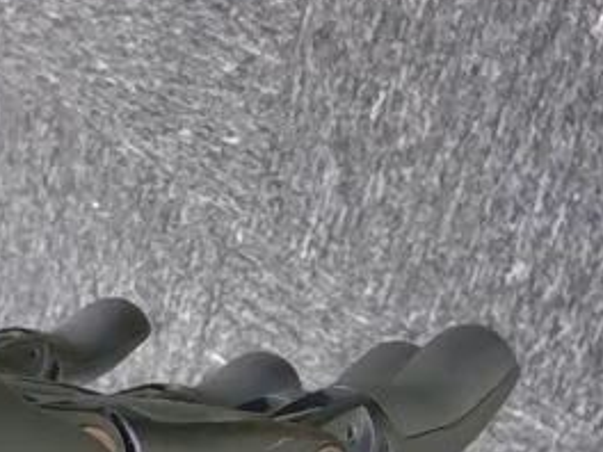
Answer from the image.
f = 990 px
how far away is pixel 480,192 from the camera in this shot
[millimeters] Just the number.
726
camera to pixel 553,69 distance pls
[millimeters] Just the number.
678
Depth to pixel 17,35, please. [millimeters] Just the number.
981
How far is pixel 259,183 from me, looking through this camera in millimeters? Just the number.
840
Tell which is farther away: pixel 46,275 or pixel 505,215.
pixel 46,275
